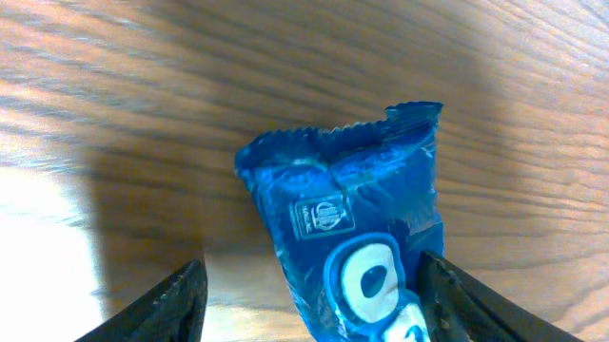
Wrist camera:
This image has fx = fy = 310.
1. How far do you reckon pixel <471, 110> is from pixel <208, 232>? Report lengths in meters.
0.12
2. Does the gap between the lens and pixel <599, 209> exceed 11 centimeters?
yes
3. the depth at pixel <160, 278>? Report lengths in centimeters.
9
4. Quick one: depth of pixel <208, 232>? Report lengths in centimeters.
10
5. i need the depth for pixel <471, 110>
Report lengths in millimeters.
140
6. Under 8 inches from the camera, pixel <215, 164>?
yes
